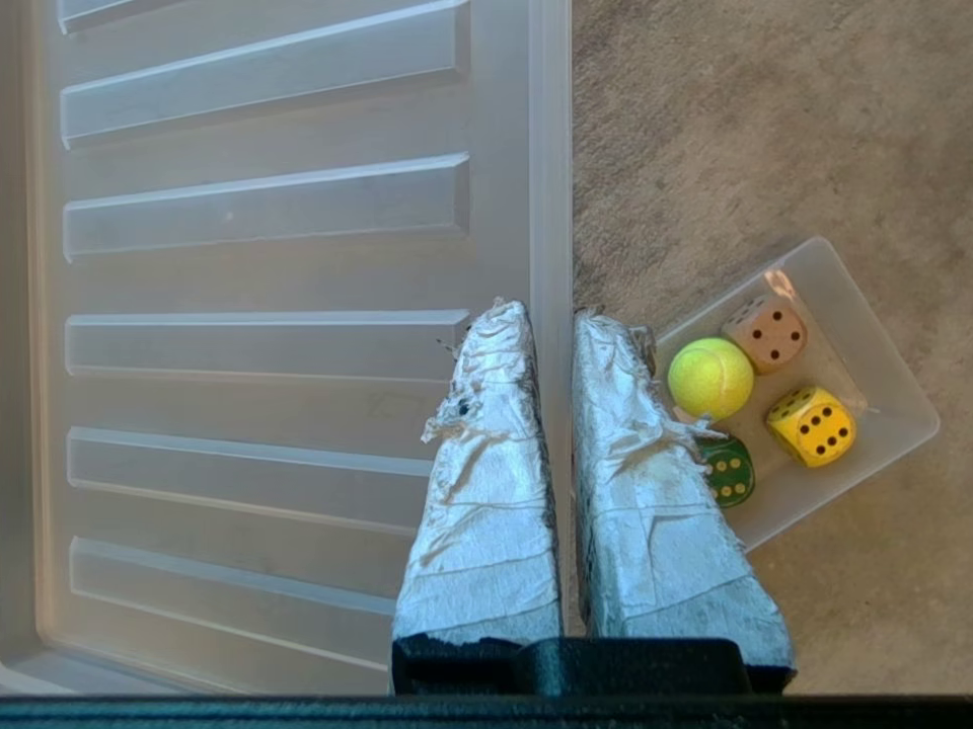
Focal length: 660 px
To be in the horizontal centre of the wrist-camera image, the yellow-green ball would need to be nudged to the left.
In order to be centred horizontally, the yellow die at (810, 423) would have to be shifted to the left.
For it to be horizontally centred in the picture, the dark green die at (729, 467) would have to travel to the left.
